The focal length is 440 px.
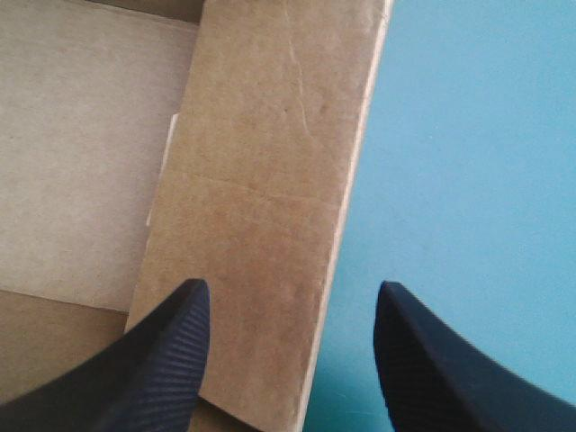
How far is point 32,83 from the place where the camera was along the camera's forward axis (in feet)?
0.886

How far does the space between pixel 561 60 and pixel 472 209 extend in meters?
0.111

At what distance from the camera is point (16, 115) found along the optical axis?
0.882 ft

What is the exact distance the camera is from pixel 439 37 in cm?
28.2

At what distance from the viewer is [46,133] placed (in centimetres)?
26.9

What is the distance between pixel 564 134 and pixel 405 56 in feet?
0.368

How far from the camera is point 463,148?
280mm

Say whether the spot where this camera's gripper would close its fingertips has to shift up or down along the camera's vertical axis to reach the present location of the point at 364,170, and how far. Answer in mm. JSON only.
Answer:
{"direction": "up", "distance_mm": 47}

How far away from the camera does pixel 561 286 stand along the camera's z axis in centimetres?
27.9

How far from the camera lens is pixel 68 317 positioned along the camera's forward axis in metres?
0.243

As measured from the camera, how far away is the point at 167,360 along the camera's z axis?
8.7 centimetres

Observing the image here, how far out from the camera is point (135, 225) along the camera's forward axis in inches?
10.56

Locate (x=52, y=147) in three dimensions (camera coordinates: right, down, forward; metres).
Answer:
(-0.140, -0.029, 0.269)

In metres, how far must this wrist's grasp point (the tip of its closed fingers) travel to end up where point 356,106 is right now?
0.073

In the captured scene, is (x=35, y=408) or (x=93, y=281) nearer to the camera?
(x=35, y=408)

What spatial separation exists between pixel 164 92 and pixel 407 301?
215 millimetres

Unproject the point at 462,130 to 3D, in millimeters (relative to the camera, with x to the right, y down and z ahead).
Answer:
(110, -41, 280)

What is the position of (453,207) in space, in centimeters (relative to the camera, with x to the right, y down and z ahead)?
(10.3, 0.8, 27.8)

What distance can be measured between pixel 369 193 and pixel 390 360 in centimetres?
17.6

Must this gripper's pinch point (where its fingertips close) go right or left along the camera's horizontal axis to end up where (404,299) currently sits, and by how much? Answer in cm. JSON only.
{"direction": "right", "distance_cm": 2.7}

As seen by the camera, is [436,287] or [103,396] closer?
[103,396]

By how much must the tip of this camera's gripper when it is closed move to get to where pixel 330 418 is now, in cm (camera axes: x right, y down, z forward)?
(2.5, 10.2, 14.6)

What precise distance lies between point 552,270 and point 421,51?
0.521 ft

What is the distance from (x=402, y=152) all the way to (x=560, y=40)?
0.410ft

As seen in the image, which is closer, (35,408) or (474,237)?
(35,408)
